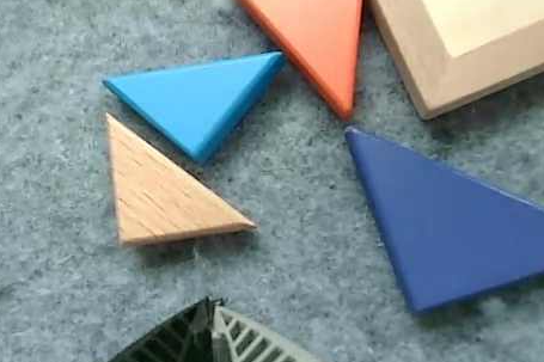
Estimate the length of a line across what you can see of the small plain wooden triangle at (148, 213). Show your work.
Real span ≈ 2.4 cm
Edge pixels: (126, 244), (182, 168)
Span in the image = √((182 − 126)² + (244 − 168)²) = 94 px
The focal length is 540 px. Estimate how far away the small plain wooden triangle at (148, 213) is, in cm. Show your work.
Distance from the camera = focal length × real span ÷ span in the image = 540 × 2.4 ÷ 94 = 13.8 cm
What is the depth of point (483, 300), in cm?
12.9
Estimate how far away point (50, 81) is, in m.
0.152
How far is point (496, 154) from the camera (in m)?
0.132
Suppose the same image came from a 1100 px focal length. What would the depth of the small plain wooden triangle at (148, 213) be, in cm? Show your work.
Distance from the camera = focal length × real span ÷ span in the image = 1100 × 2.4 ÷ 94 = 28.1 cm
